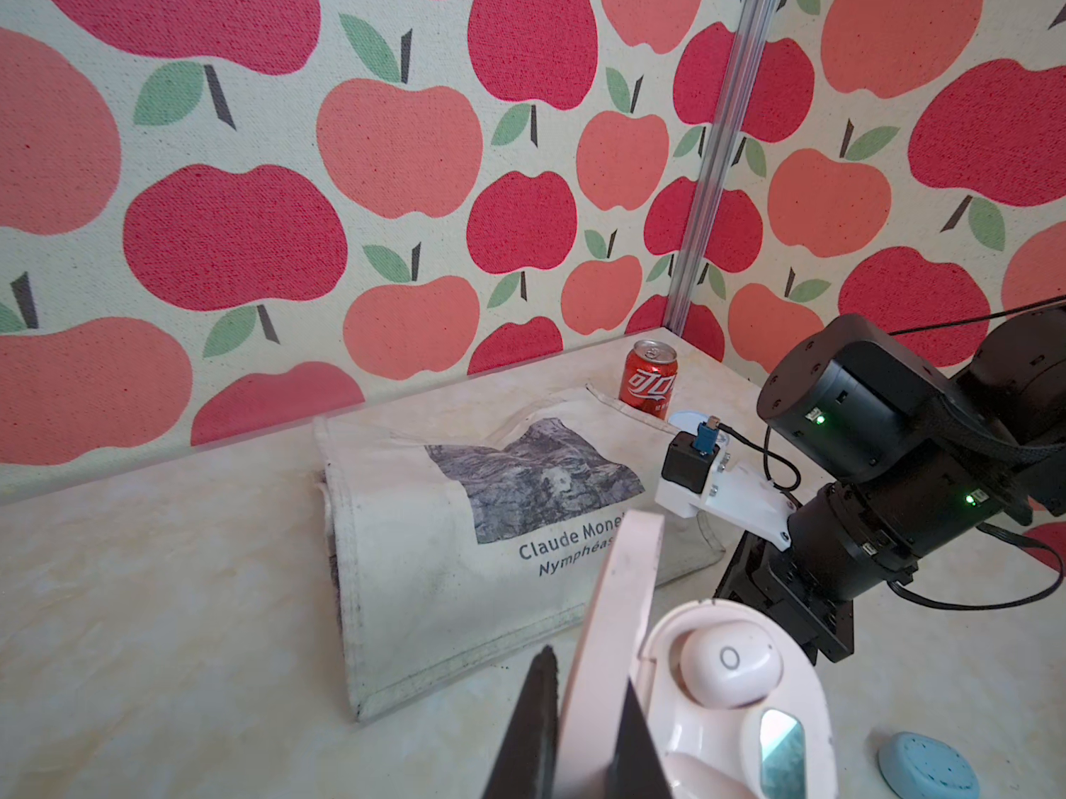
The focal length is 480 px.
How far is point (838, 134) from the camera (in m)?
0.696
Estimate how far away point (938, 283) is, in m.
0.640
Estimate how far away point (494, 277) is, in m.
0.689
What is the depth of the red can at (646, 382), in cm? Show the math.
Real span ≈ 8.2 cm
Endpoints: (640, 410), (657, 342)
Apparent span = √((657 − 640)² + (410 − 342)²) = 70 px
Distance from the camera = focal length × real span / apparent span = 480 × 8.2 / 70 = 56.2 cm
